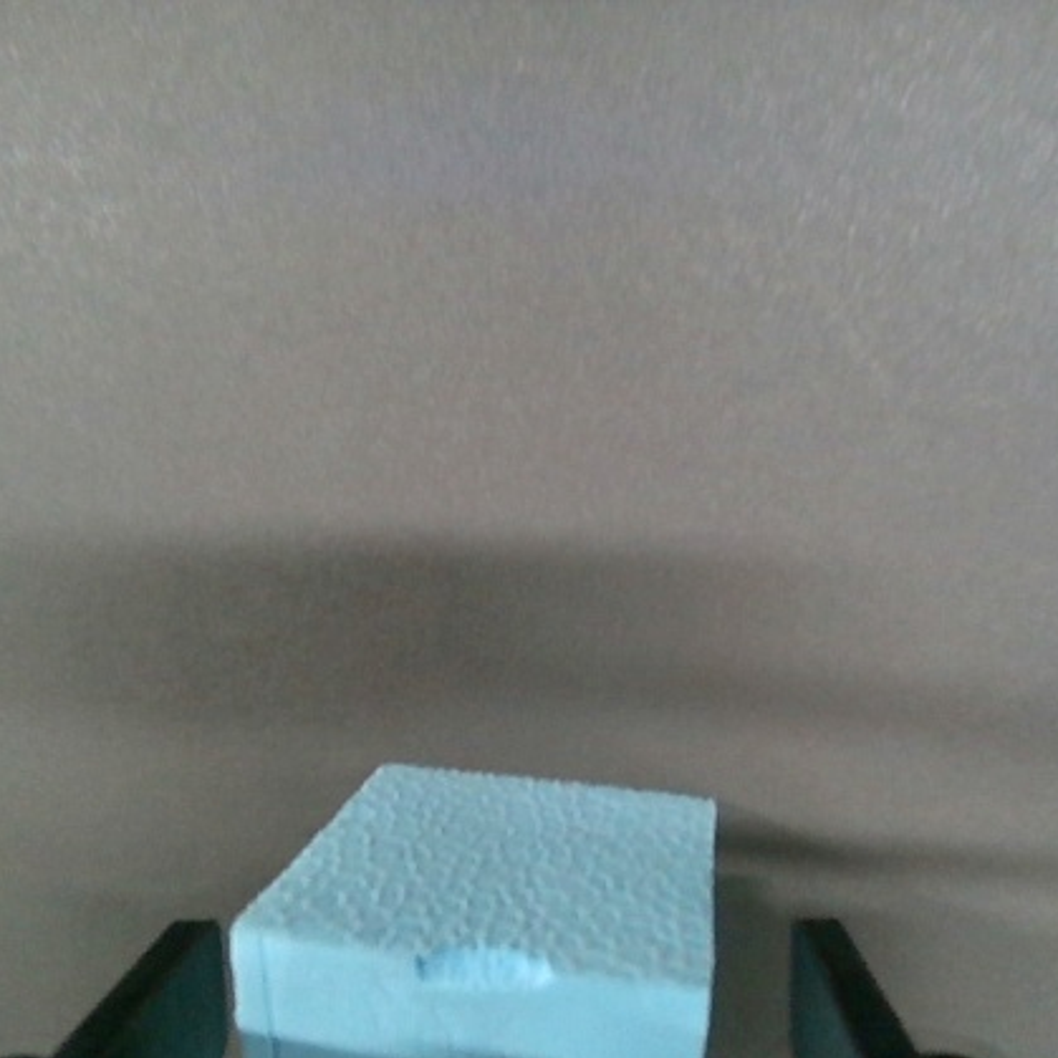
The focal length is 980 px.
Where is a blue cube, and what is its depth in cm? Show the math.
Pixel: (475, 973)
Opposite edges: (233, 988), (710, 988)
Span in the image = 710 − 233 = 477 px
Physical span ≈ 5.7 cm
Depth = focal length × physical span / span in the image = 980 × 5.7 / 477 = 11.7 cm
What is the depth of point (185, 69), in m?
0.154
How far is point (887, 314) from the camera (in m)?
0.148
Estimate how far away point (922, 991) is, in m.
0.168
